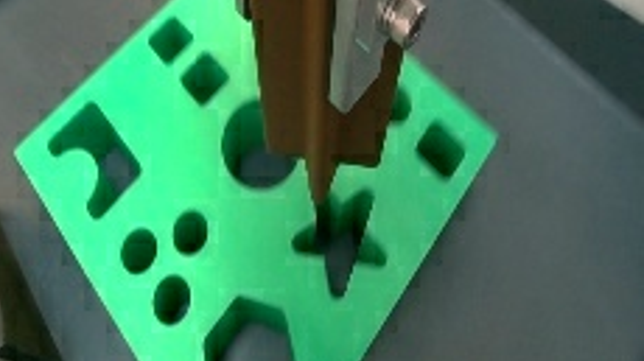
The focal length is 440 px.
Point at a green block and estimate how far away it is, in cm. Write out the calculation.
Pixel: (219, 233)
Opposite edges: (59, 109), (385, 317)
Size in pixels = √((385 − 59)² + (317 − 109)²) = 387 px
Physical size ≈ 23.8 cm
Distance = focal length × physical size / size in pixels = 440 × 23.8 / 387 = 27.1 cm
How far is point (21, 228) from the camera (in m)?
0.324
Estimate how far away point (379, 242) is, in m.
0.263
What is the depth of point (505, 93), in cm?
35.9
